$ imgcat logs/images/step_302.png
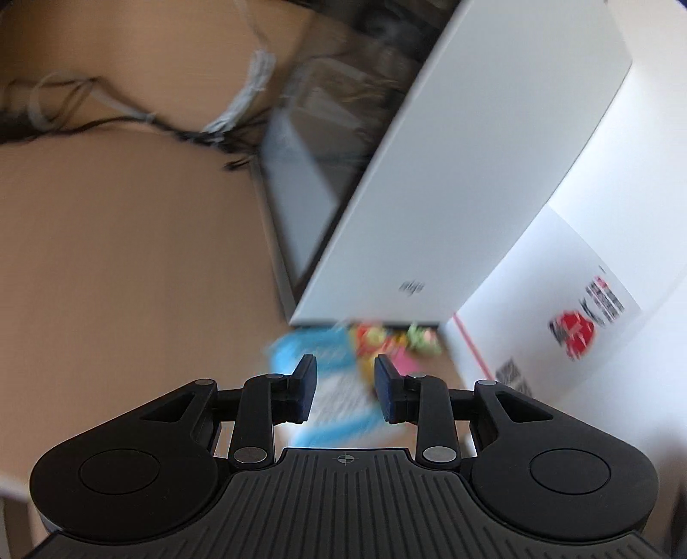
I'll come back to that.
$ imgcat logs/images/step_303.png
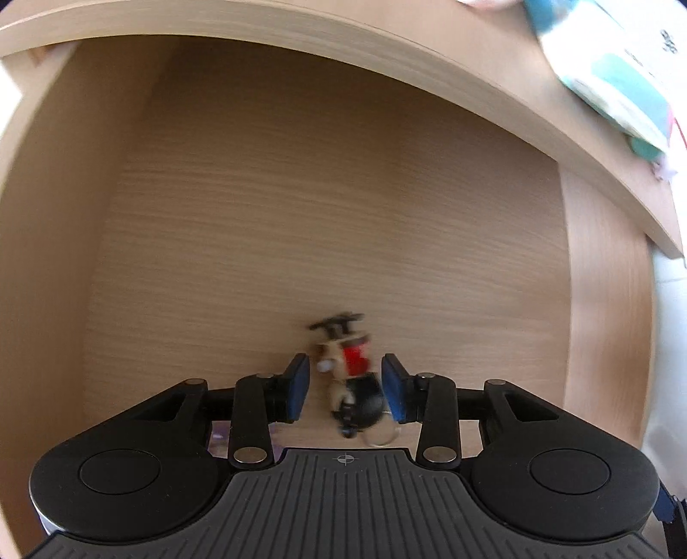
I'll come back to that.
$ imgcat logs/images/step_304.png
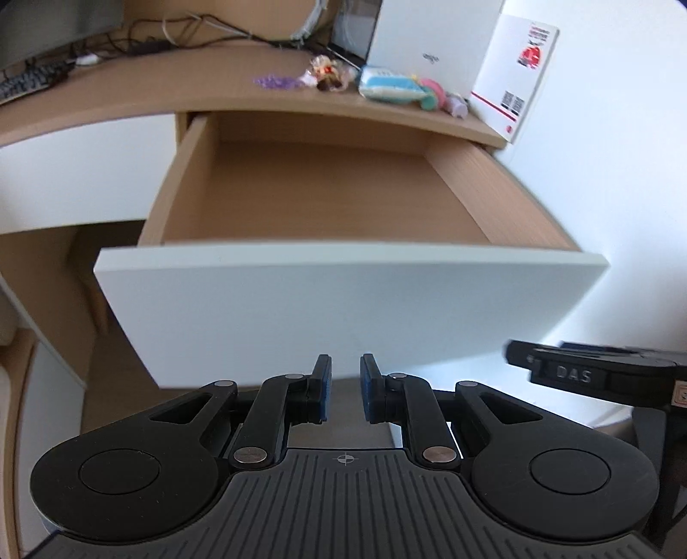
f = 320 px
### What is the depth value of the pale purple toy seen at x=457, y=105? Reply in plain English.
It's 0.428 meters away.

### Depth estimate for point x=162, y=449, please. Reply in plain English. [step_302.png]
Its depth is about 0.055 meters.

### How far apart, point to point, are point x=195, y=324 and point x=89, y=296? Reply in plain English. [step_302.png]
Around 0.119 meters, point to point.

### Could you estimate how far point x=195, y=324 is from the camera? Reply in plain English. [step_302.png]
I'd estimate 0.288 meters.

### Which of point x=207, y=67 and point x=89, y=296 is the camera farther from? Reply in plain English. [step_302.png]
It would be point x=207, y=67.

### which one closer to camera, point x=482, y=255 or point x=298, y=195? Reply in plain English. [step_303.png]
Point x=298, y=195, I think.

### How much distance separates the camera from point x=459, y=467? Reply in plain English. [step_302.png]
Roughly 0.056 meters.

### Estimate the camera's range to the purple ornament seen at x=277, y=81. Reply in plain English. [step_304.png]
Approximately 0.363 meters.

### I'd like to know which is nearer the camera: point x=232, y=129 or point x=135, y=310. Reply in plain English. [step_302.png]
It's point x=135, y=310.

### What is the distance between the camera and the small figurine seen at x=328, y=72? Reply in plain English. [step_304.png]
It's about 0.371 meters away.

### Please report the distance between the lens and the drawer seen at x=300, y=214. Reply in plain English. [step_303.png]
0.174 meters.

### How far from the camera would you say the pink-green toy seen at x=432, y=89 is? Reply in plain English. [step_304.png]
That's 0.413 meters.

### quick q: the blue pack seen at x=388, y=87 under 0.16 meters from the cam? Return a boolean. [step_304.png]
False

